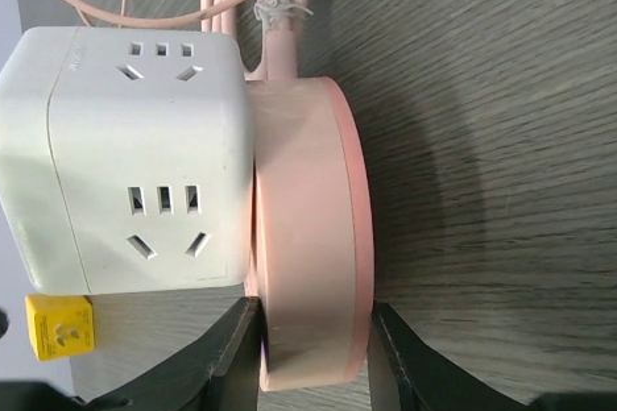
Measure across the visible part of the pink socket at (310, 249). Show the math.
Physical span: about 8.7 cm
Edges: (310, 78), (310, 386)
Span in the image = 386 - 78 = 308 px
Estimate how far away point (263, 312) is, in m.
0.136
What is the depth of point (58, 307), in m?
0.550
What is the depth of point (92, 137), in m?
0.110
